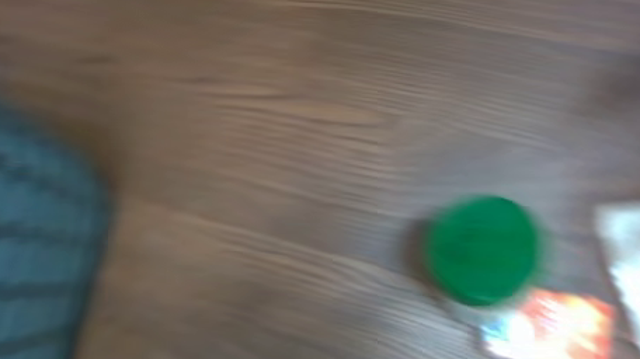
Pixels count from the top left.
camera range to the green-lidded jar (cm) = 27.0
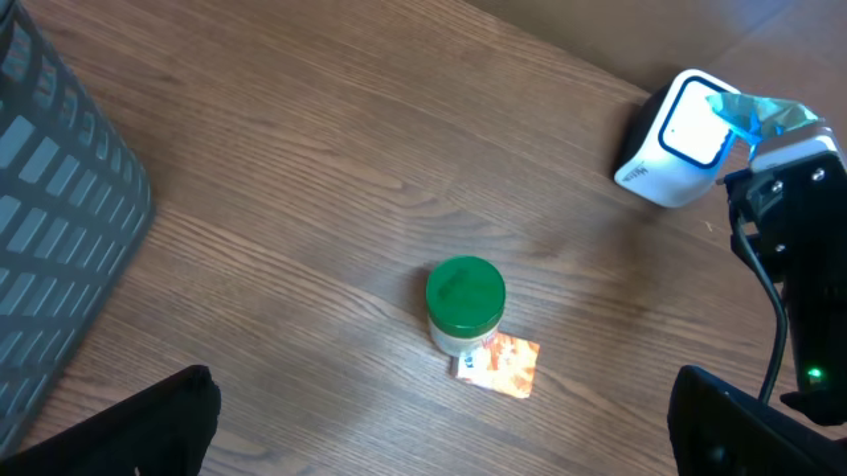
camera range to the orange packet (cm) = 40.4
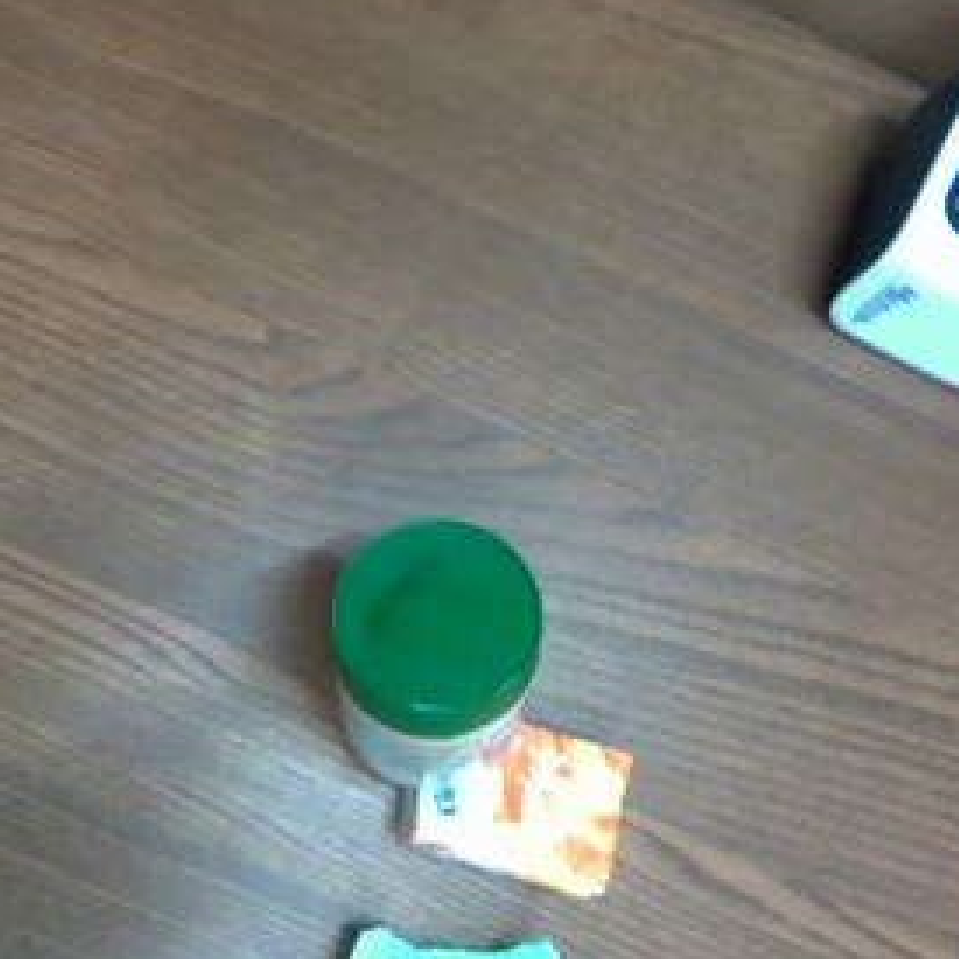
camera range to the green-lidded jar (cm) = 35.5
